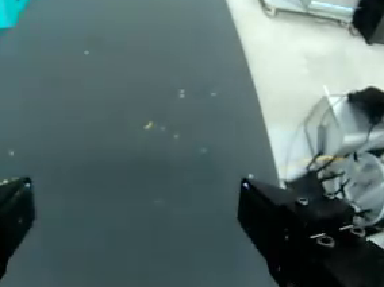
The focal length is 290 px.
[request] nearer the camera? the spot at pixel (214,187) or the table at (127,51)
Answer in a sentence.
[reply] In the depth comparison of the spot at pixel (214,187) and the table at (127,51), the closer one is the spot at pixel (214,187).
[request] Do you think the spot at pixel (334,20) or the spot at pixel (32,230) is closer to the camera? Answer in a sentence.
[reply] In the depth comparison of the spot at pixel (334,20) and the spot at pixel (32,230), the closer one is the spot at pixel (32,230).
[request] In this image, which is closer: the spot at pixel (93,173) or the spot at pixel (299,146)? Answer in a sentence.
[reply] The nearer to the camera, of the spot at pixel (93,173) and the spot at pixel (299,146), is the spot at pixel (93,173).
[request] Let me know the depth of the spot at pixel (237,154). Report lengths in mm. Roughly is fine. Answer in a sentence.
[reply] The range from the camera to the spot at pixel (237,154) is 344 millimetres.
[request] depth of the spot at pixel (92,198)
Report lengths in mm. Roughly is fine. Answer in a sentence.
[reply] From the lens, the spot at pixel (92,198) is about 290 millimetres away.
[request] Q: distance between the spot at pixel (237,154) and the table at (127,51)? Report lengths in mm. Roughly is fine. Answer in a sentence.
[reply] Taking depth into account, the spot at pixel (237,154) and the table at (127,51) are 223 millimetres apart.
